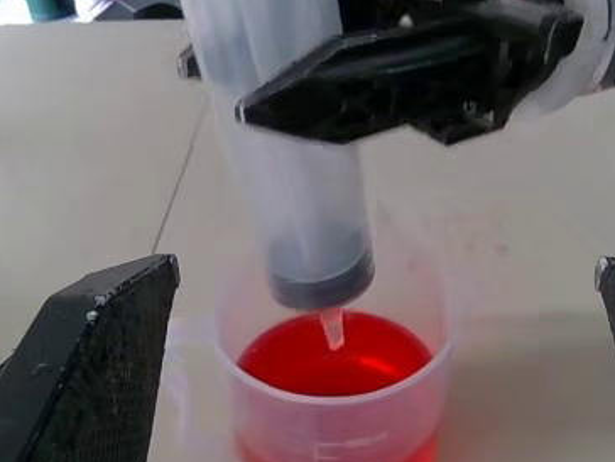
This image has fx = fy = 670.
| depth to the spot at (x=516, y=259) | 0.40 m |
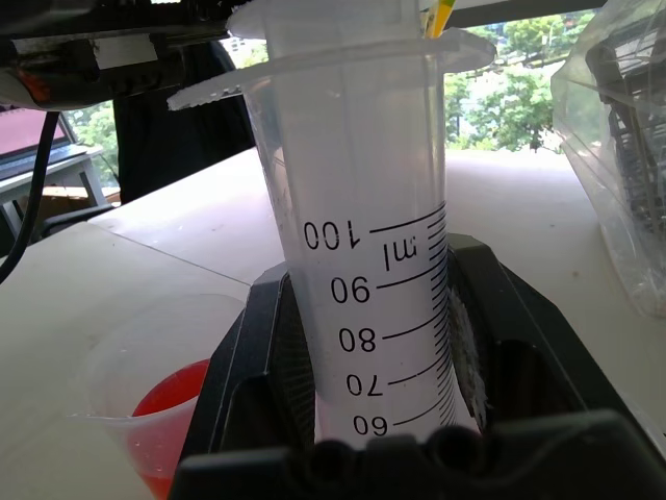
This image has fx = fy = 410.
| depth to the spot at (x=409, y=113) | 0.07 m |
